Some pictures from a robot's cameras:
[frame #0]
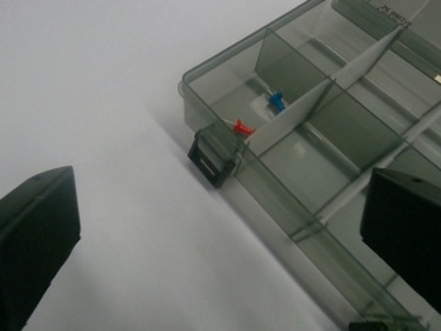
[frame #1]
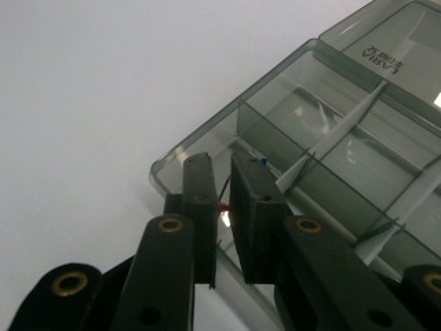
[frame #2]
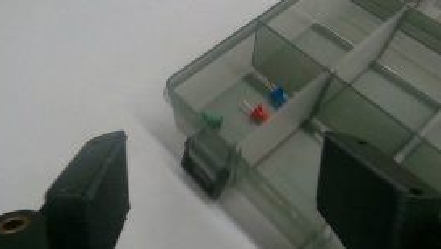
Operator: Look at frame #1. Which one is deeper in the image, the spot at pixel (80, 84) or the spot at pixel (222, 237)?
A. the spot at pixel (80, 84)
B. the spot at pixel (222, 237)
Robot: A
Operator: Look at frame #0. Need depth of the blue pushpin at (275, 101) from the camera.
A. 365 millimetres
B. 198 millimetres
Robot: B
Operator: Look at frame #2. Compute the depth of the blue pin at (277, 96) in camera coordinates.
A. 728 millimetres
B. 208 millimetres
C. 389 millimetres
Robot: B
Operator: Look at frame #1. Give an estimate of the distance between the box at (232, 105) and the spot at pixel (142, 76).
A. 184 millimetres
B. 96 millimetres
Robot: B
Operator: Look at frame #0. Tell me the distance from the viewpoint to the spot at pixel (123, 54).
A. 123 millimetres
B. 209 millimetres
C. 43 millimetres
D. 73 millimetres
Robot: B
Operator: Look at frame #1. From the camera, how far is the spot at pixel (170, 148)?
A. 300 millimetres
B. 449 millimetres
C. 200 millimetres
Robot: C
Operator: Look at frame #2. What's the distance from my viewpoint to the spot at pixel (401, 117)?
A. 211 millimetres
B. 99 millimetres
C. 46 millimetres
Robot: A
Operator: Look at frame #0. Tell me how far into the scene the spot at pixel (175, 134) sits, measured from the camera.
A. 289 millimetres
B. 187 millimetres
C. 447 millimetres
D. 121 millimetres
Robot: B
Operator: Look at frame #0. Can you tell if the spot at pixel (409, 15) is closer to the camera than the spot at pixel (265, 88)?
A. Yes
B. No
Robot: B
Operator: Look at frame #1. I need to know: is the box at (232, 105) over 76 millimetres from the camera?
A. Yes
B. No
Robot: A
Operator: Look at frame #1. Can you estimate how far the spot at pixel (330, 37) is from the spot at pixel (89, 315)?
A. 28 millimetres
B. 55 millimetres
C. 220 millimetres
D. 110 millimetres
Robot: C
